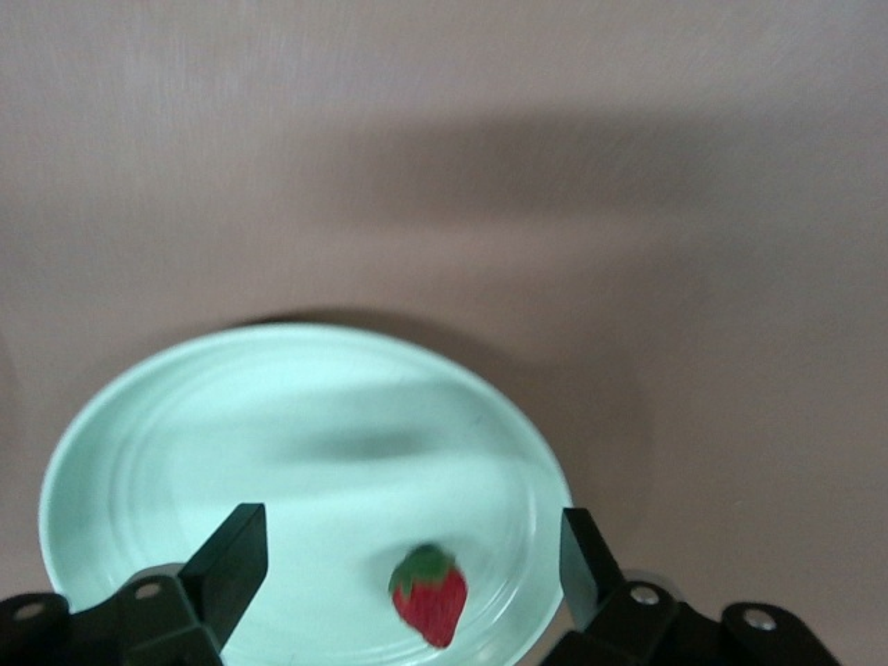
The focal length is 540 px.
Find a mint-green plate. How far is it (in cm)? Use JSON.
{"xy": [375, 450], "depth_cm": 21.2}
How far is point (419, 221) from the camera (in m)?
0.183
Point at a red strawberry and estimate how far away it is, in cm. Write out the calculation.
Pixel: (426, 586)
Edges: (400, 563), (458, 615)
Size in pixels = √((458 − 400)² + (615 − 563)²) = 78 px
Actual size ≈ 3.2 cm
Depth = focal length × actual size / size in pixels = 540 × 3.2 / 78 = 22.2 cm
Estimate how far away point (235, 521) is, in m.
0.138
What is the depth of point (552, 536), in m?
0.217
